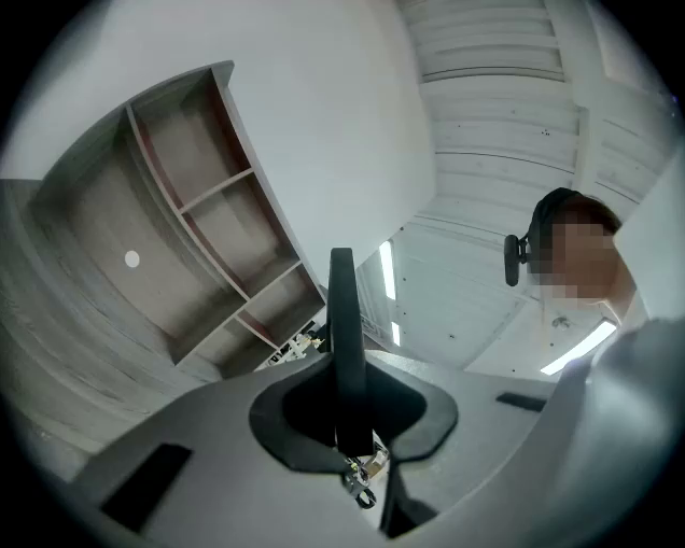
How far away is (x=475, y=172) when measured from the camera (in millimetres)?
1115

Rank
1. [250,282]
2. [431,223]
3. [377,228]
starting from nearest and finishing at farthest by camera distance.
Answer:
1. [250,282]
2. [377,228]
3. [431,223]

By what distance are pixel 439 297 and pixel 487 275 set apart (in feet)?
3.058

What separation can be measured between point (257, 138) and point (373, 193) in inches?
25.77

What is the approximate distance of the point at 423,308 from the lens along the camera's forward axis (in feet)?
9.578

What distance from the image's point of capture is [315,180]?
61.7 centimetres

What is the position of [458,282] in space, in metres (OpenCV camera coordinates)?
(1.655, 0.127, 2.035)

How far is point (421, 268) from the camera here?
241.4 cm

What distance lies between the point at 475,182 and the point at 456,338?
2.797 meters

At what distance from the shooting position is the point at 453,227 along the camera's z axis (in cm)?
165.3

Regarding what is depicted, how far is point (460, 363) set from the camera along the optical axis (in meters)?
2.941

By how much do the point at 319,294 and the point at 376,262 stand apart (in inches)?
99.05

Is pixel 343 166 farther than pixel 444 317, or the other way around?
pixel 444 317

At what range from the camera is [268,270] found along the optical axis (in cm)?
57.1

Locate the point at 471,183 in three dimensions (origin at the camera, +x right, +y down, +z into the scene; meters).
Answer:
(1.257, -0.886, 1.213)

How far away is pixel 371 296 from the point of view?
4.034m

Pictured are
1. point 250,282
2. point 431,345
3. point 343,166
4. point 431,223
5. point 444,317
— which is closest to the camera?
point 250,282

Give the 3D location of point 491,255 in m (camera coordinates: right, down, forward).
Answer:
(1.710, -0.207, 1.467)

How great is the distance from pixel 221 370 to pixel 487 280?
2.631 meters

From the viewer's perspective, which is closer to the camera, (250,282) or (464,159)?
(250,282)

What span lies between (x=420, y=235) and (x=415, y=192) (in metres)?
1.011

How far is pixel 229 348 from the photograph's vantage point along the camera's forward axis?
24.02 inches

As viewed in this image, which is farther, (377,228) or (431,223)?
(431,223)
